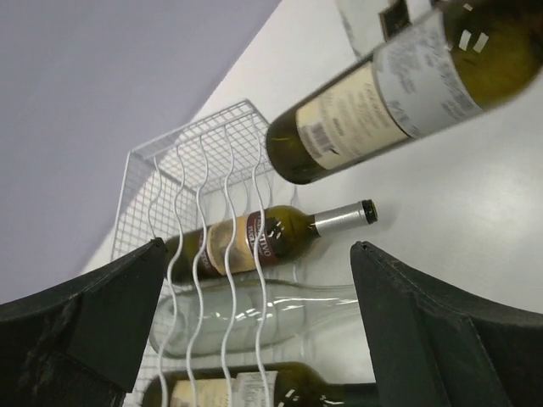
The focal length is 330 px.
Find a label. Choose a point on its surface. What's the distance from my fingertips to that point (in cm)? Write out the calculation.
Where the fingertips would meet: at (259, 249), depth ≈ 14.9 cm
Label: at (425, 93), depth ≈ 19.9 cm
Forward = object depth - fingertip depth = 19.9 - 14.9 = 5.0 cm
Right of the fingertips ≈ 9.8 cm
Down from the fingertips ≈ -8.8 cm
Straight-line distance = √(forward² + right² + down²) = √(5.0² + 9.8² + (-8.8)²) = 14.1 cm
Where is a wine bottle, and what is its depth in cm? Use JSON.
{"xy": [294, 385], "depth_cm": 30.8}
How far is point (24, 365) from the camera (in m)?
0.065
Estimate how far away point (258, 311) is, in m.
0.362
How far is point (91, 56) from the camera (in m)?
0.533
